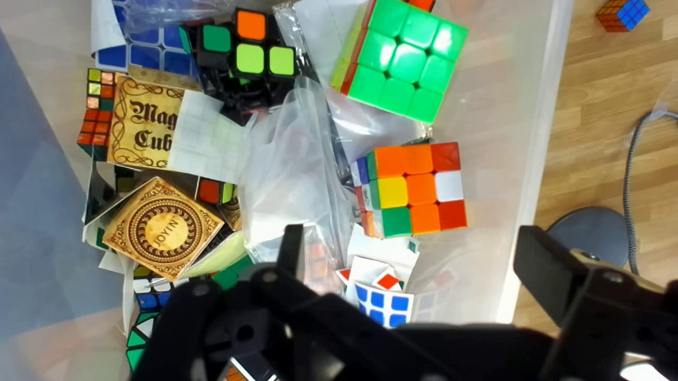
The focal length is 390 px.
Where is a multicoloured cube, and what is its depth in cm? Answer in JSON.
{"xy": [394, 67], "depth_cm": 21.2}
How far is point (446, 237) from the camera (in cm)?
32.1
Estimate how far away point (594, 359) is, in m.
0.08
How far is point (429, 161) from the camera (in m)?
0.24
